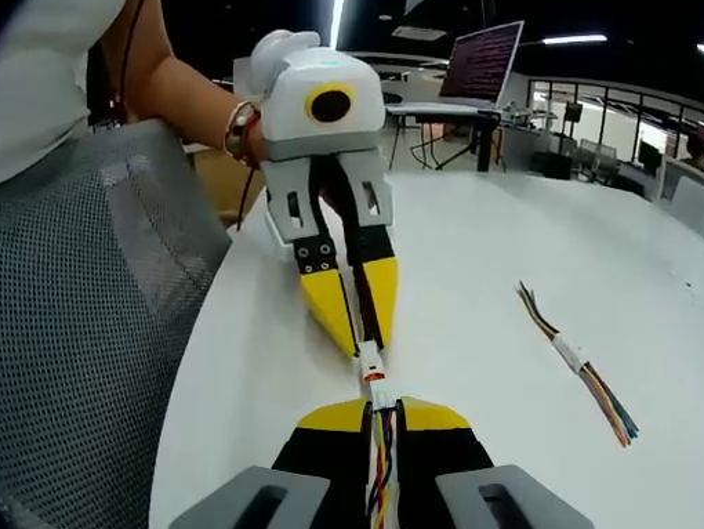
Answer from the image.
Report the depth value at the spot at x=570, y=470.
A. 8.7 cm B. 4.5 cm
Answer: A.
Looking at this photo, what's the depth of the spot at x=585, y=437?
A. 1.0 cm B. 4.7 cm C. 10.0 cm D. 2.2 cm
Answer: C.
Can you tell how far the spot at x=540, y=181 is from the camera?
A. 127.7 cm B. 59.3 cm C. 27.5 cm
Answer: B.
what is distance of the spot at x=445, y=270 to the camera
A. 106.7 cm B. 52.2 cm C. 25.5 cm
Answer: C.
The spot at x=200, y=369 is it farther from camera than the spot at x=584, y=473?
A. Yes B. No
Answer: A.
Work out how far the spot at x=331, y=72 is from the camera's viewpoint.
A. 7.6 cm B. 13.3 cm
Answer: B.
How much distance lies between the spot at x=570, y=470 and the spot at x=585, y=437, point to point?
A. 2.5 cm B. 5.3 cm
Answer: A.
